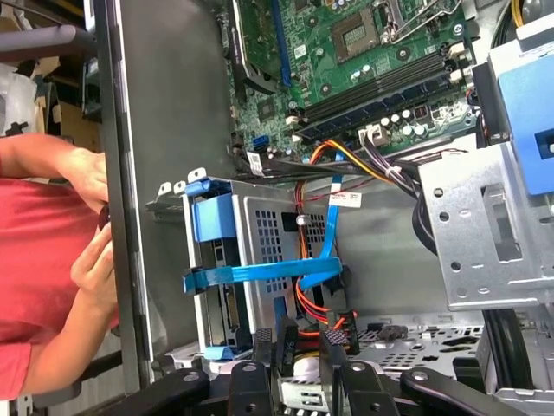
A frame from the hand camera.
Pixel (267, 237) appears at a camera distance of 9.6 inches.
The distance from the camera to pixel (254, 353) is 5.3 inches.
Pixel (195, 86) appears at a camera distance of 14.0 inches.
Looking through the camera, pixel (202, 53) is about 15.1 inches away.
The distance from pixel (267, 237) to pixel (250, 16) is 8.5 inches.
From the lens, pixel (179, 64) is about 13.3 inches away.
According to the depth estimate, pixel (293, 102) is 13.9 inches from the camera.
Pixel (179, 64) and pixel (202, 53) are 2.2 inches apart.
